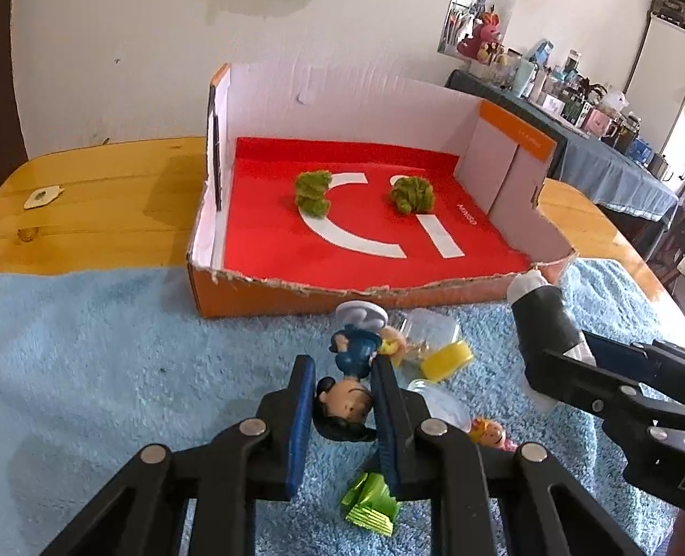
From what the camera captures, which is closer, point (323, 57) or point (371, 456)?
point (371, 456)

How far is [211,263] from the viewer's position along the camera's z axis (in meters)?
0.216

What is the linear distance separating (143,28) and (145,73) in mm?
182

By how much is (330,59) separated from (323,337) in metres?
1.184

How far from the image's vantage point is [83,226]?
230mm

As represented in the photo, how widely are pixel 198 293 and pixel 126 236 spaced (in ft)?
0.407

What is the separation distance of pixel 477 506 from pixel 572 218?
495 mm

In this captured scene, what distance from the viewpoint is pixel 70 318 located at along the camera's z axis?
162 mm

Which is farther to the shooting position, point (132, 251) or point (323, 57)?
point (323, 57)

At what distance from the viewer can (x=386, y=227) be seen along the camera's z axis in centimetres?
28.0

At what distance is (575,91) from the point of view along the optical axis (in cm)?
98.8

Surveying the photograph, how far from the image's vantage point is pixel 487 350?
20.5cm

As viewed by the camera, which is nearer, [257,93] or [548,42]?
[257,93]

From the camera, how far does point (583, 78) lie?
43.39 inches

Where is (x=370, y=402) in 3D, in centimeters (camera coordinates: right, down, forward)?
(0.9, 4.2, 10.5)

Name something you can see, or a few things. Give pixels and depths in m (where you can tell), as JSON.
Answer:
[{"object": "green folded wrapper", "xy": [369, 501], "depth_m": 0.121}, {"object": "small blue-suited figurine", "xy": [350, 382], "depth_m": 0.109}, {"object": "wooden table", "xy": [98, 208], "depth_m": 0.250}, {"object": "open cardboard box", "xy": [288, 295], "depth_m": 0.171}, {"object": "blue towel", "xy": [98, 366], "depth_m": 0.148}, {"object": "yellow-capped clear capsule", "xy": [442, 360]}]

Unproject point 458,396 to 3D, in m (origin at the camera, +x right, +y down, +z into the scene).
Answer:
(0.068, 0.070, 0.178)

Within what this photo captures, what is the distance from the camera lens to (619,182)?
2.707 feet
